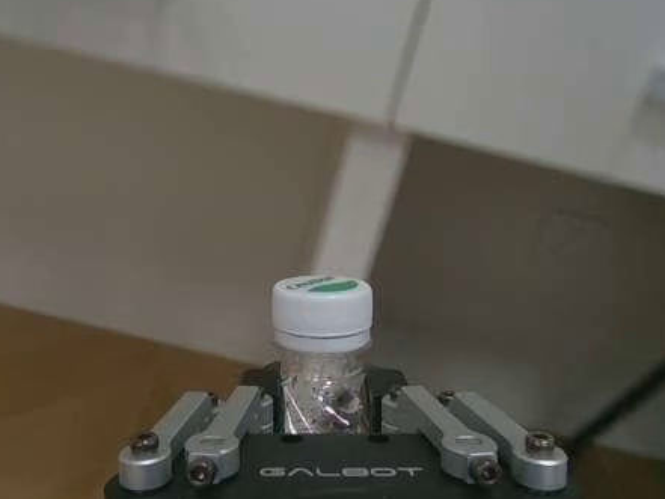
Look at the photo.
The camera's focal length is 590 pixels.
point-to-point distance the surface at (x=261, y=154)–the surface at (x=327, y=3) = 20.1 in
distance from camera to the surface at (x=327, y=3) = 12.5 in
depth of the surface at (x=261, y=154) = 32.2 in
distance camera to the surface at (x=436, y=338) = 37.1 in
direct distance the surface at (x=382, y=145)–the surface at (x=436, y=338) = 24.3 in
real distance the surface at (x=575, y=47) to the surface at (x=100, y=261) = 29.9 in
